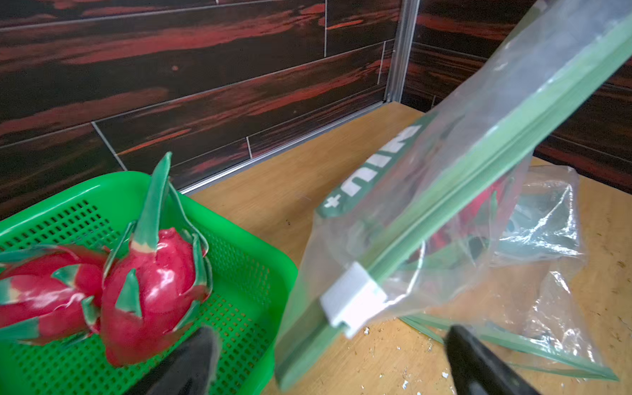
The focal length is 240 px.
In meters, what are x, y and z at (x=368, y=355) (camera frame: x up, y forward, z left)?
(-0.168, 0.267, -0.060)

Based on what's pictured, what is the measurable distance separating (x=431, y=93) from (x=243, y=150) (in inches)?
21.84

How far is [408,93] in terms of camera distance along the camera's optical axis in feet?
2.46

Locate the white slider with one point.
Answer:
[353,299]

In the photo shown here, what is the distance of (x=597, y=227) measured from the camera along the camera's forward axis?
38.0 cm

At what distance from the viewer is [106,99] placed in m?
0.35

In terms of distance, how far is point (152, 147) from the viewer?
0.43 m

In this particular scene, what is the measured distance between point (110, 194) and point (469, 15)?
2.573 ft

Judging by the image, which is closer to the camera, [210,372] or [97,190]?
[210,372]

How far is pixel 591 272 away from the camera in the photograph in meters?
0.33

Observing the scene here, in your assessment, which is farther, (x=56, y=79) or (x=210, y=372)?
(x=56, y=79)

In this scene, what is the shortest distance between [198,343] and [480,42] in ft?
2.46

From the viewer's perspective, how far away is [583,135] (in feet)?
1.58

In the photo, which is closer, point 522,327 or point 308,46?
point 522,327

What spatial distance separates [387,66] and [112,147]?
700mm

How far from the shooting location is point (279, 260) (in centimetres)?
24.9

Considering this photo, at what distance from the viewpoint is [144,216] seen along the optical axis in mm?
237

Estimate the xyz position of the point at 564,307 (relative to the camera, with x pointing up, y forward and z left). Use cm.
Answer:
(-13.3, 29.2, -32.1)
